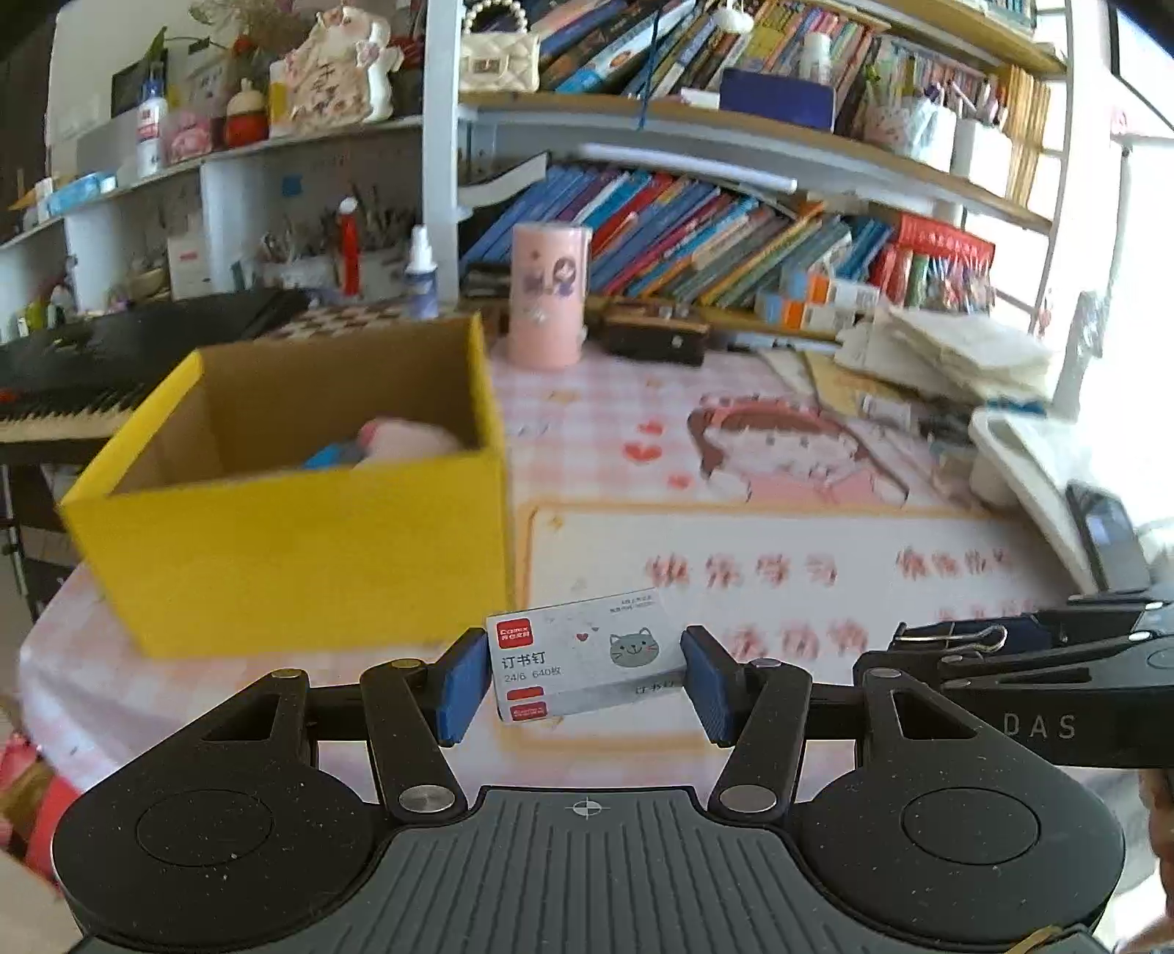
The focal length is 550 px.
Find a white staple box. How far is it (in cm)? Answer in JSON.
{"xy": [588, 657], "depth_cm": 13.9}
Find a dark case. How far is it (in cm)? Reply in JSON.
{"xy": [650, 338], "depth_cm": 63.0}
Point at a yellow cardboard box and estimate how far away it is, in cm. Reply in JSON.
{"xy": [294, 536], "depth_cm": 22.3}
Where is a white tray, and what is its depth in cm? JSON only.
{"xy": [1028, 470], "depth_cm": 38.3}
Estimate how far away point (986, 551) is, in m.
0.386
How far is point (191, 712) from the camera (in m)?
0.226
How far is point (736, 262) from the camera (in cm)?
71.8
